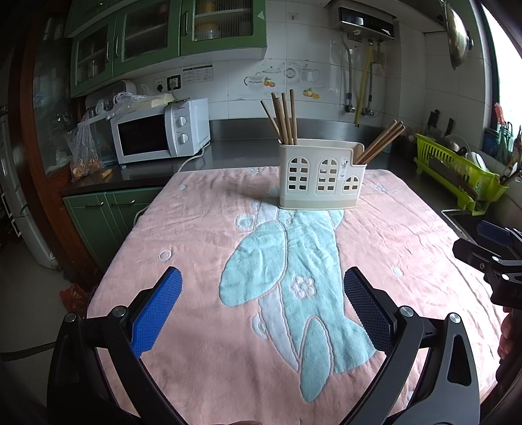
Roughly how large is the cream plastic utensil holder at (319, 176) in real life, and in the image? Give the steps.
Actual size ≈ 15.8 cm
Edge pixels: (322, 209), (323, 139)
Apparent size = √((323 - 322)² + (209 - 139)²) = 70 px
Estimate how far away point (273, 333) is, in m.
0.214
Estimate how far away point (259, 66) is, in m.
0.907
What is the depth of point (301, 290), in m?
0.269
